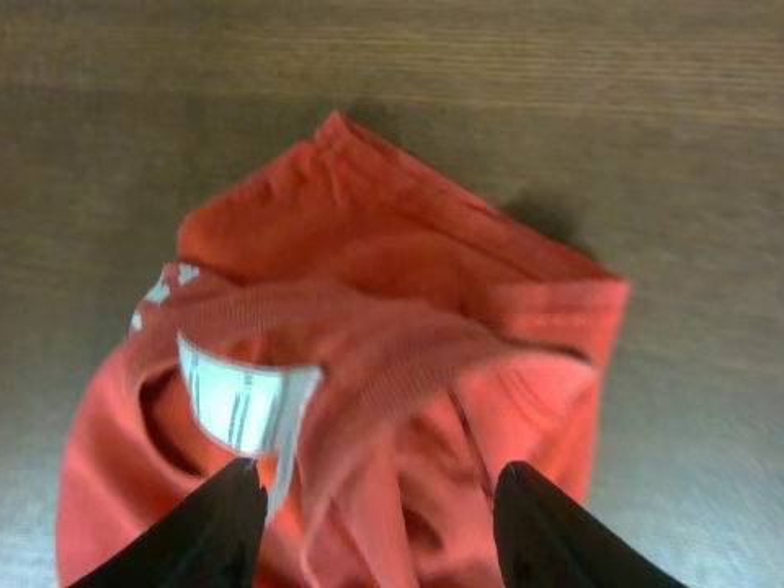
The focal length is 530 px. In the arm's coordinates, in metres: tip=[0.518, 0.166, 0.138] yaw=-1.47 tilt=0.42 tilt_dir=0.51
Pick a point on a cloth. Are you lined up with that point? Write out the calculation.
Cloth: pixel (355, 271)
Where the gripper would land: (436, 357)
Offset right in the picture: about -0.031 m
Offset up in the picture: about 0.037 m
Picture right, in the arm's axes = (cos(yaw), sin(yaw)) = (cos(-1.47), sin(-1.47)) = (0.101, -0.995)
Picture up, in the arm's axes = (-sin(yaw), cos(yaw)) = (0.995, 0.101)
Move = offset right * picture right + offset up * picture up = -0.031 * (0.101, -0.995) + 0.037 * (0.995, 0.101) = (0.034, 0.035) m
Target = tip + move = (0.518, 0.166) + (0.034, 0.035) = (0.552, 0.201) m
Length of the move = sqrt(0.034^2 + 0.035^2) = 0.049 m
Lined up (within 0.02 m)? 0.049 >= 0.02, so no
